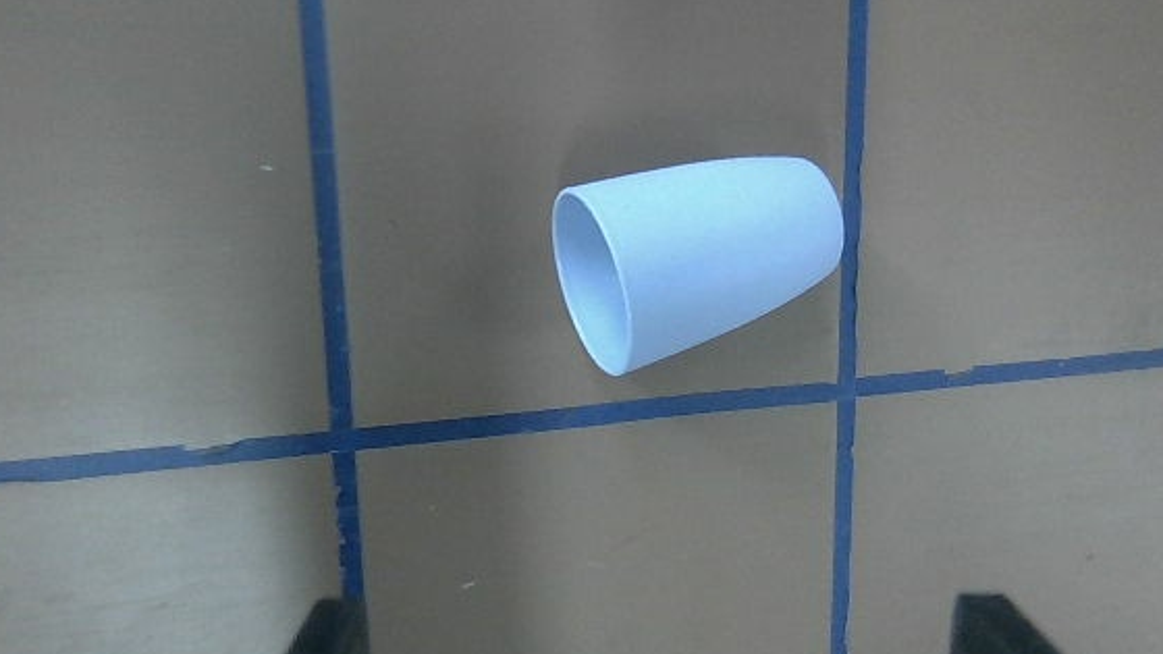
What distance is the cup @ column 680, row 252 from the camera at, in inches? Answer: Measured from the camera, the cup @ column 680, row 252 is 14.4 inches away.
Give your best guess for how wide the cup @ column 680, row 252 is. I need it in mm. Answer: Width-wise, the cup @ column 680, row 252 comes in at 70 millimeters.
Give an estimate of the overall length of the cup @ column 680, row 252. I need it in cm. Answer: The real-world length of the cup @ column 680, row 252 comes to approximately 11.9 centimeters.
